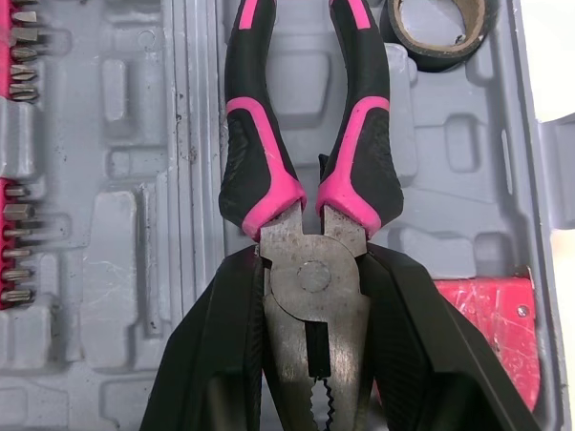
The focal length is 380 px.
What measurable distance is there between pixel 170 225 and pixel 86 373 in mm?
63

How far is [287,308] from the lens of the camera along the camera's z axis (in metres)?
0.08

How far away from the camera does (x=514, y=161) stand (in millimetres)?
140

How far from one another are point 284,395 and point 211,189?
7.6 centimetres

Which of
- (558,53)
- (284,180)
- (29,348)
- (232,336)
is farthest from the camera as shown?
(558,53)

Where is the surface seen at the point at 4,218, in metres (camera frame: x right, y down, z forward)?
(-0.102, 0.001, 0.132)

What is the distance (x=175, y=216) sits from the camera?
131 mm

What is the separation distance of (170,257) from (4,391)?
0.257 ft

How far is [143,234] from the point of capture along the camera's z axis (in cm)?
13.5

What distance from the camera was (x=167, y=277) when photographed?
0.13m

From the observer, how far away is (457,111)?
0.494 ft

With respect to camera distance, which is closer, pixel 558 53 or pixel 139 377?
pixel 139 377

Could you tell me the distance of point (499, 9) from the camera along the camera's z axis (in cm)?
14.6

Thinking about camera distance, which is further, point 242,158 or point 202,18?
point 202,18

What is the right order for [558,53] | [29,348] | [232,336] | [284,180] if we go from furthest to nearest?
[558,53], [29,348], [284,180], [232,336]

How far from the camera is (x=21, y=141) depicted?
13.5 centimetres

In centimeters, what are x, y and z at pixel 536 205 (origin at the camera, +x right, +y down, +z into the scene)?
(9.0, -0.4, 13.5)

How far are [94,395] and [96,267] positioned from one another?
4.8 centimetres

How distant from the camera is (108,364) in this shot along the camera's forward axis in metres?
0.13

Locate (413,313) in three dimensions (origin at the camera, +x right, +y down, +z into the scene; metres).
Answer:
(0.022, 0.017, 0.064)

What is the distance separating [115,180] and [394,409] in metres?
0.12

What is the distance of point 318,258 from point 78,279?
0.326 ft

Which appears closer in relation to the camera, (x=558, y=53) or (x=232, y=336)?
(x=232, y=336)
